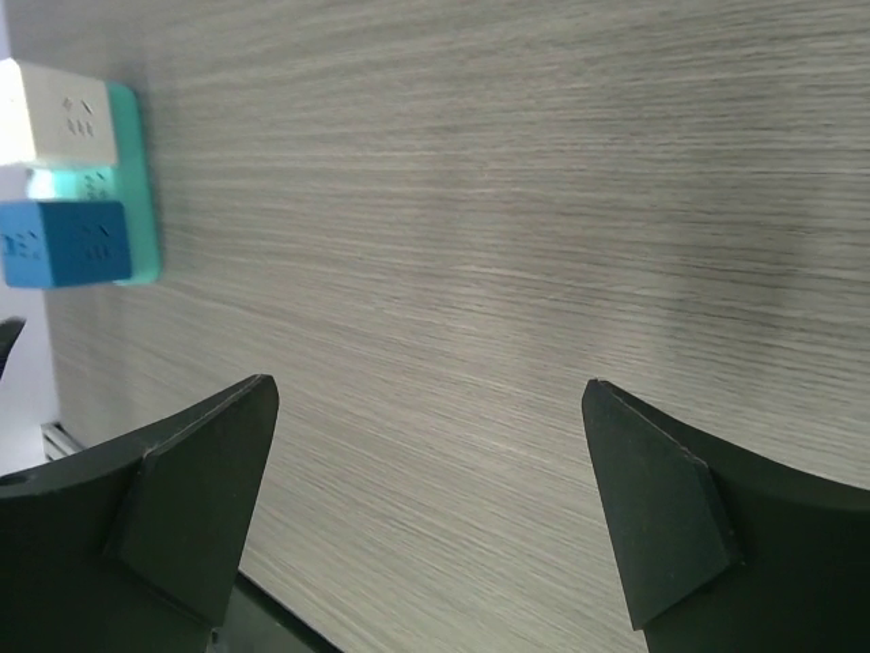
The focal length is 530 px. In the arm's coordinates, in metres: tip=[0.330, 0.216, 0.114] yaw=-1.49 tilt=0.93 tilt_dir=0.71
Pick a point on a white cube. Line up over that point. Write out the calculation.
White cube: at (56, 114)
Going straight down, the gripper lands at: (572, 340)
Offset right in the image: about -0.333 m
Offset up in the image: about 0.120 m
Image right, in the arm's axes = (cos(yaw), sin(yaw)) = (cos(-1.49), sin(-1.49)) = (0.081, -0.997)
Image up, in the arm's axes = (-sin(yaw), cos(yaw)) = (0.997, 0.081)
Move = offset right * image right + offset up * image up = -0.333 * (0.081, -0.997) + 0.120 * (0.997, 0.081) = (0.093, 0.342) m
Target = tip + move = (0.330, 0.216) + (0.093, 0.342) = (0.423, 0.558) m
Length of the move = sqrt(0.093^2 + 0.342^2) = 0.354 m
Already lined up (within 0.02 m)? 0.354 >= 0.02, so no
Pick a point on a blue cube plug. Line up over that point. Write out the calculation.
Blue cube plug: at (59, 244)
Going straight down, the gripper lands at: (572, 340)
Offset right in the image: about -0.331 m
Offset up in the image: about 0.036 m
Image right, in the arm's axes = (cos(yaw), sin(yaw)) = (cos(-1.49), sin(-1.49)) = (0.081, -0.997)
Image up, in the arm's axes = (-sin(yaw), cos(yaw)) = (0.997, 0.081)
Move = offset right * image right + offset up * image up = -0.331 * (0.081, -0.997) + 0.036 * (0.997, 0.081) = (0.009, 0.333) m
Target = tip + move = (0.330, 0.216) + (0.009, 0.333) = (0.339, 0.549) m
Length of the move = sqrt(0.009^2 + 0.333^2) = 0.333 m
Already lined up (within 0.02 m)? 0.333 >= 0.02, so no
